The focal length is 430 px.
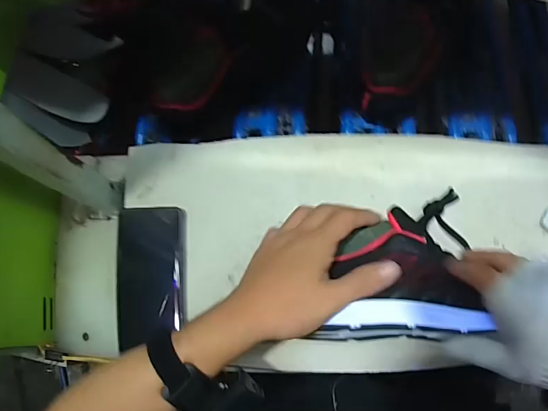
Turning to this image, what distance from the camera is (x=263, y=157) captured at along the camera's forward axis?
0.467 meters

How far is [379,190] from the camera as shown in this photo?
441 millimetres

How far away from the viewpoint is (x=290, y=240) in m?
0.350

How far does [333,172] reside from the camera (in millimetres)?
455

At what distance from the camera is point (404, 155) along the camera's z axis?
45.0 centimetres

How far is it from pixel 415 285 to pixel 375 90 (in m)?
0.232

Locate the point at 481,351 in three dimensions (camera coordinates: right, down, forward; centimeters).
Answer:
(15.8, 11.9, 29.6)

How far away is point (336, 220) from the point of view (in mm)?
355

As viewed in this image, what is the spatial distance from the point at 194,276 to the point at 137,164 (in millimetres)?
147

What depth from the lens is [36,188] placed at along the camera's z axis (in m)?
0.500

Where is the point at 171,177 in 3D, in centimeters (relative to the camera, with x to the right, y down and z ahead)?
(-11.7, -3.1, 47.5)

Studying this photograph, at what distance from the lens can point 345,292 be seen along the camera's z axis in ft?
1.051

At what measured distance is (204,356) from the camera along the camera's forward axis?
301 mm

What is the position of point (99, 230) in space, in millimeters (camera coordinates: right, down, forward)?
(-208, 29, 476)
